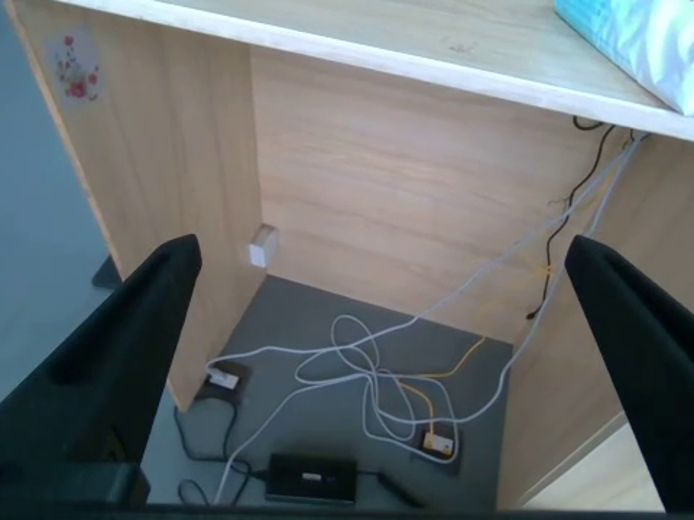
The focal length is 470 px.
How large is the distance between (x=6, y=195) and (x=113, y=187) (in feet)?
3.348

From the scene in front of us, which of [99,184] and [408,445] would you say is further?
[408,445]

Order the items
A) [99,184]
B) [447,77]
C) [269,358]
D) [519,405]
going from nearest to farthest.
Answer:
[447,77]
[99,184]
[519,405]
[269,358]

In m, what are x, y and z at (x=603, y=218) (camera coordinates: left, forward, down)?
(-0.457, 0.837, -0.072)

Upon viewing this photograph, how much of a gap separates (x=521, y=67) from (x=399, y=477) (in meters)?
0.904

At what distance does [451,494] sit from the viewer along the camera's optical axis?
1.012 metres

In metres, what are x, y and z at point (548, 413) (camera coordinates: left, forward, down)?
(-0.372, 0.861, 0.286)

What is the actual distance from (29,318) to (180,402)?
49.6 cm

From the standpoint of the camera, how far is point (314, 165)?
39.83 inches

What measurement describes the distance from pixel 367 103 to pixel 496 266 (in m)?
0.463

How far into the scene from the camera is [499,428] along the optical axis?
43.05 inches

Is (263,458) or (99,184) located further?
(263,458)

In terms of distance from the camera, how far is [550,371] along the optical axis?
90.5 centimetres

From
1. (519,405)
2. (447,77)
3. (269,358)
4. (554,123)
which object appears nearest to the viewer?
(447,77)

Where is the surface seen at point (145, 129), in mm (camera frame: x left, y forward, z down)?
(298, 700, -192)

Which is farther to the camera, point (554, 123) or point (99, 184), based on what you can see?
point (554, 123)

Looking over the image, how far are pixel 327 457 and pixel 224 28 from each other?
2.944 ft

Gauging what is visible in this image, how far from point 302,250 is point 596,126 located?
701 mm

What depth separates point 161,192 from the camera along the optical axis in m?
0.785

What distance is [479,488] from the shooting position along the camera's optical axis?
3.347 ft

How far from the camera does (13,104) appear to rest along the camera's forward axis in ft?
5.542

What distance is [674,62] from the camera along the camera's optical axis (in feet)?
1.094

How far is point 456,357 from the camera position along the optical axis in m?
1.189
